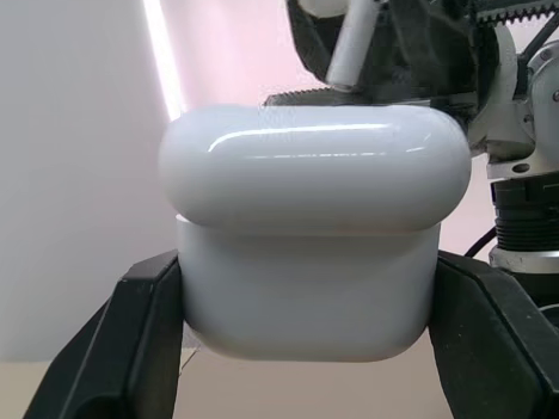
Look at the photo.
- If I'm looking through this camera, how far away is pixel (489, 285)? (Unit: m) Round it.
- Approx. 0.07 m
- Report the point-to-point distance between pixel (422, 145) and the white case @ (315, 238). (Unit: m) Round it. Not visible? Then just say can't see it.
- Approx. 0.02 m
- what depth is pixel (320, 244) at
(Unit: m) Round it.
- Approx. 0.08 m
